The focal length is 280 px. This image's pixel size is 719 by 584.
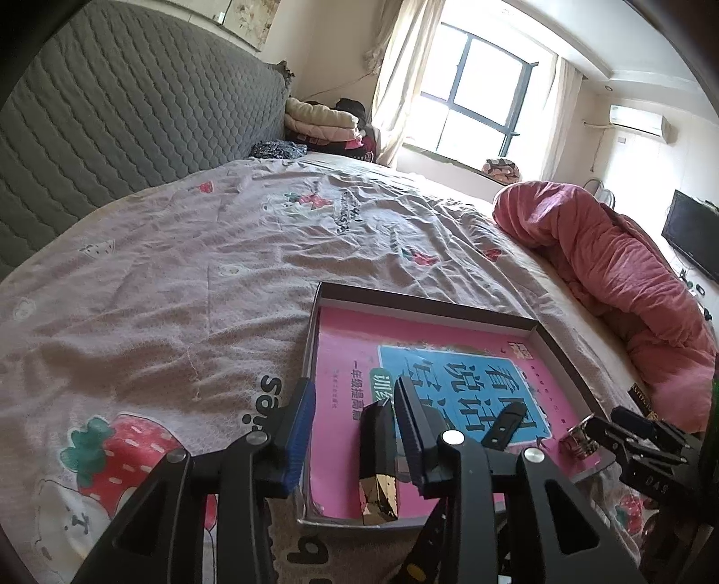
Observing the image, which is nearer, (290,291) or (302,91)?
(290,291)

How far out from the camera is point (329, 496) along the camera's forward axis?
13.7 cm

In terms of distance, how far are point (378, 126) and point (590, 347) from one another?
250.2cm

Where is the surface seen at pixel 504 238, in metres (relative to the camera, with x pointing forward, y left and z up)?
(0.857, -0.527, 0.272)

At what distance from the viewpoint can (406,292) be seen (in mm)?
356

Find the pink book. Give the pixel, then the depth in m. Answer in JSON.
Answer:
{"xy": [342, 360], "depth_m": 0.234}

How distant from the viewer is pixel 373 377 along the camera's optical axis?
226 mm

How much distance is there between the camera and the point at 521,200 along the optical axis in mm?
828

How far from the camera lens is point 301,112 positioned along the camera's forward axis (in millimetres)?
1383

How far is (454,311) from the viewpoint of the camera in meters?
0.310

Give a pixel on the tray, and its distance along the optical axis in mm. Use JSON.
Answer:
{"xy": [427, 306], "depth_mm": 303}

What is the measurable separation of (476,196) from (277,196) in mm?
2782

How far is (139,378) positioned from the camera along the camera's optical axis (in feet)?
0.516

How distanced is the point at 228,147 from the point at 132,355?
3.319ft

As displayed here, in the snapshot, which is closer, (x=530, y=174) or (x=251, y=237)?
(x=251, y=237)

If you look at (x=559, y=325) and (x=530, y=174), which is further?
(x=530, y=174)

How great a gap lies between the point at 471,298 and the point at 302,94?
2628 millimetres

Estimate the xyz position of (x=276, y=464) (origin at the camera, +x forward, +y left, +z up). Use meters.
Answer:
(0.070, 0.024, -0.044)

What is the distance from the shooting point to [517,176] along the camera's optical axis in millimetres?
2378
